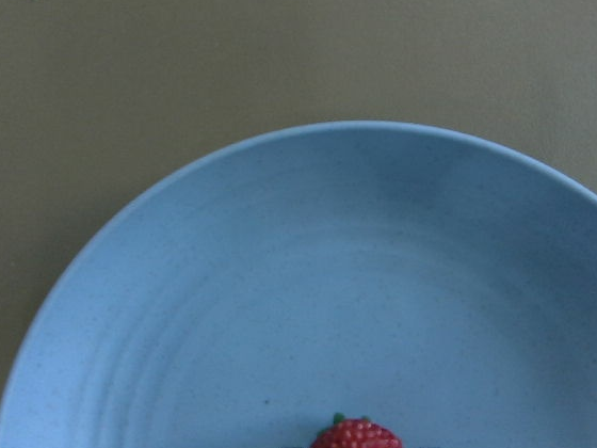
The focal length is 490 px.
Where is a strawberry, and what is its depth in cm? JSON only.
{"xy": [355, 442], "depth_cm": 14.8}
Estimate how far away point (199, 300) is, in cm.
17.0
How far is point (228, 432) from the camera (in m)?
0.170
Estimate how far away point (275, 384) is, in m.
0.170
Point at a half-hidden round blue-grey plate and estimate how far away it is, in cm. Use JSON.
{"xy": [413, 276], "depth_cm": 16.9}
